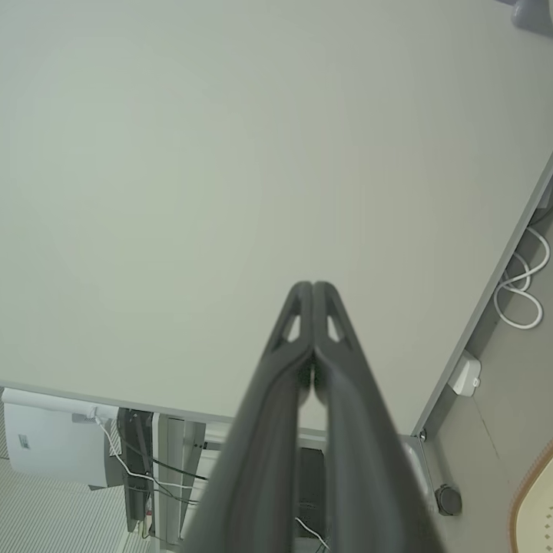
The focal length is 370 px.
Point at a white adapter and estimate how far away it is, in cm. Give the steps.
Location: (464, 381)
Opposite edges: (458, 394), (475, 358)
Apparent size = √((475 - 458)² + (394 - 358)²) = 40 px
Physical size ≈ 9.5 cm
Distance = focal length × physical size / apparent size = 370 × 9.5 / 40 = 87.9 cm
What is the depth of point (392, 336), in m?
0.838
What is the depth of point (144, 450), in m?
1.167
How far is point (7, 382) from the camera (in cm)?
86.3
